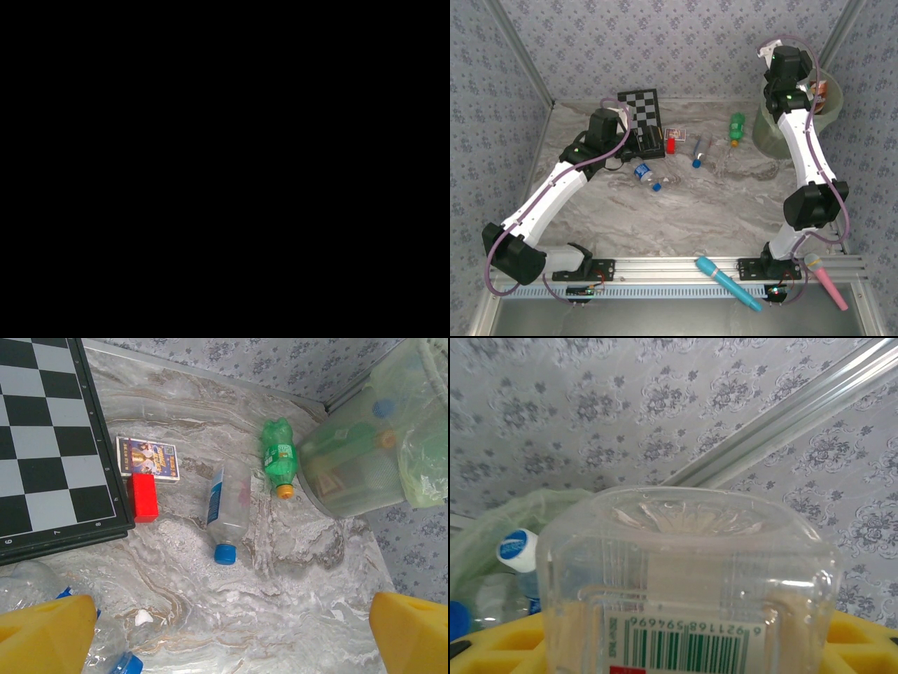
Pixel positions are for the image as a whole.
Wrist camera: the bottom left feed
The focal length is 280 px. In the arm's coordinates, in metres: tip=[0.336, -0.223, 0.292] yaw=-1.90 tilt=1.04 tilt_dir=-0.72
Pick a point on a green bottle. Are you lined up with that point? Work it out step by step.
Green bottle: at (278, 457)
Spot straight below the gripper: (104, 633)
Gap right in the picture ≈ 0.239 m
Gap up in the picture ≈ 0.300 m
Picture right, in the arm's axes = (cos(yaw), sin(yaw)) = (cos(-1.90), sin(-1.90)) = (-0.323, -0.946)
Picture up, in the arm's axes = (-sin(yaw), cos(yaw)) = (0.946, -0.323)
Move = gap right × picture right + gap up × picture up = 0.239 × (-0.323, -0.946) + 0.300 × (0.946, -0.323) = (0.207, -0.323) m
New position = tip + move = (0.336, -0.223) + (0.207, -0.323) = (0.543, -0.546) m
Distance to move = √(0.207² + (-0.323)²) = 0.384 m
Lined up (within 0.02 m)? 0.384 ≥ 0.02, so no
